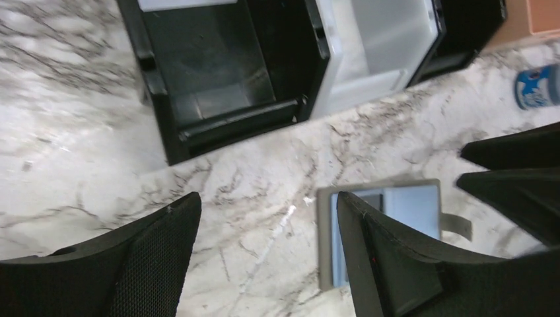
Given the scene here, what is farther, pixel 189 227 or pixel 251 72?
pixel 251 72

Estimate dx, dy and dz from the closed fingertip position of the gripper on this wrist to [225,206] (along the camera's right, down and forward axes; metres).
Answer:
(-0.042, 0.019, 0.096)

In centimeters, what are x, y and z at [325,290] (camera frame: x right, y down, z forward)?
(4.4, 13.1, 29.2)

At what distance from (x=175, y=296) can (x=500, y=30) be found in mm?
418

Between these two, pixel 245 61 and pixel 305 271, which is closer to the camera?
pixel 245 61

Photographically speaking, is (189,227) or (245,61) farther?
(245,61)

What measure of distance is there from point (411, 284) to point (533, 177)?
0.599ft

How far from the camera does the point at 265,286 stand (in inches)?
10.36

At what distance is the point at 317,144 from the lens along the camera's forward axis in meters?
0.287

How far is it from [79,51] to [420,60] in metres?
0.280

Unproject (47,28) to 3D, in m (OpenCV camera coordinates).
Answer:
(-0.157, -0.089, 0.188)

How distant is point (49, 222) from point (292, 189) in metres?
0.187

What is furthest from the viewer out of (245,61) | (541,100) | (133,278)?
(541,100)

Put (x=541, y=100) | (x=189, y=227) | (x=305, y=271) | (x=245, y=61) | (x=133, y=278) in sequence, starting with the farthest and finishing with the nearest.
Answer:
(x=541, y=100) → (x=305, y=271) → (x=245, y=61) → (x=189, y=227) → (x=133, y=278)

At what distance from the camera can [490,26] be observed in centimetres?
29.3

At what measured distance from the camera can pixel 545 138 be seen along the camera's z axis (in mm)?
213

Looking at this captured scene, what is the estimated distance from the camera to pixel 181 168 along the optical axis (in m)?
0.229

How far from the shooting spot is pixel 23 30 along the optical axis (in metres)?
0.183

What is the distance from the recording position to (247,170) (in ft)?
0.833

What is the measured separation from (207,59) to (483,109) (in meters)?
0.401

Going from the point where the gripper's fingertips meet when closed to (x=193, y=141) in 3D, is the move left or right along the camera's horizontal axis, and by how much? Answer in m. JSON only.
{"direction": "left", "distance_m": 0.053}

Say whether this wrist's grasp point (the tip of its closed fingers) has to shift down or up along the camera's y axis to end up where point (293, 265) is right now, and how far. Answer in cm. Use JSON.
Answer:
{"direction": "down", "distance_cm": 8.2}

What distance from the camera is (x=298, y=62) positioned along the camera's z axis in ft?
0.698

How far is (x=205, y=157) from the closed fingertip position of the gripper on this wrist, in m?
0.107

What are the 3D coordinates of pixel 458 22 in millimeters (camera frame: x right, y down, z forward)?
(188, -150, 303)

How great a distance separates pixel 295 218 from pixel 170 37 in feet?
0.621

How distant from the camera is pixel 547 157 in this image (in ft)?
0.719
